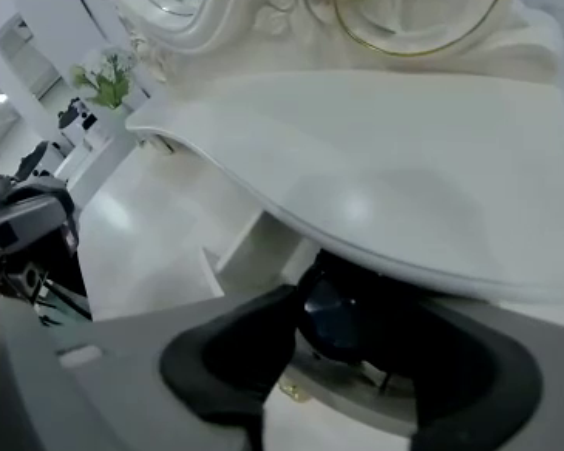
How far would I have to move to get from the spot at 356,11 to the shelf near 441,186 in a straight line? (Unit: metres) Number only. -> 0.135
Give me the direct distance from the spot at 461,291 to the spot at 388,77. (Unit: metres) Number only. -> 0.152
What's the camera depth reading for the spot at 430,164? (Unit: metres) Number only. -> 0.091
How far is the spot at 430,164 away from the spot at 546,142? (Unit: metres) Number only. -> 0.063
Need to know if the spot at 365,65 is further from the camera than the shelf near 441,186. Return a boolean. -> true
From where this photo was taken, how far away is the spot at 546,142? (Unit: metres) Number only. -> 0.060
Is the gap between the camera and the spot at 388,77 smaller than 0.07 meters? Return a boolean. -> false
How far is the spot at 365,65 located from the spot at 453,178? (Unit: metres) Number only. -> 0.128
